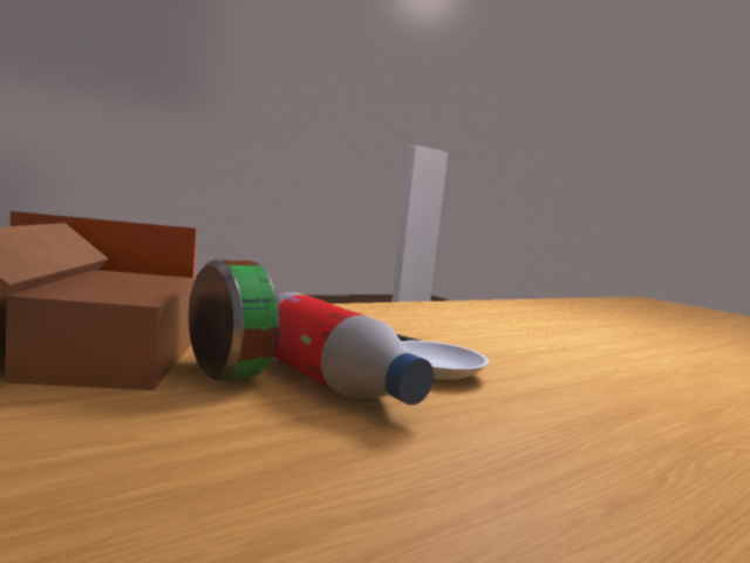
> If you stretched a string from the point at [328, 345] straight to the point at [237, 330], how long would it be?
~60 mm
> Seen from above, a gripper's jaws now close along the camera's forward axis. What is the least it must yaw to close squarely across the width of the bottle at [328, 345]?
~51°
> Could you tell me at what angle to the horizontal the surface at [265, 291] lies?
~52°
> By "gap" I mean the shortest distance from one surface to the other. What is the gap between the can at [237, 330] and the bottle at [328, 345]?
~16 mm
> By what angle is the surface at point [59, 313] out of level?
~90°
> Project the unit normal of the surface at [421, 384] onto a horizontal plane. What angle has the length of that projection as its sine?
~90°
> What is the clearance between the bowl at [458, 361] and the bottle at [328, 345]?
~30 mm
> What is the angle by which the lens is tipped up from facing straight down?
~83°
